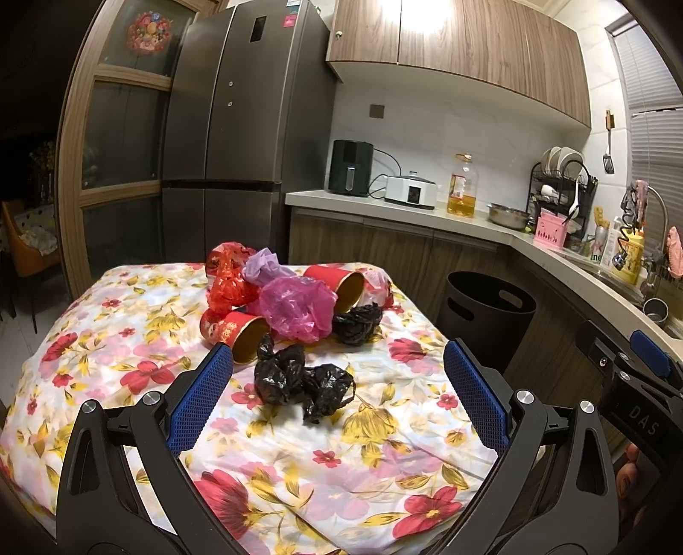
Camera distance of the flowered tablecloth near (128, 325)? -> 31.3 cm, roughly.
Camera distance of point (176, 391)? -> That's 7.1 cm.
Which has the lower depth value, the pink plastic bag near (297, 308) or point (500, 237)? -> The pink plastic bag near (297, 308), by the look of it.
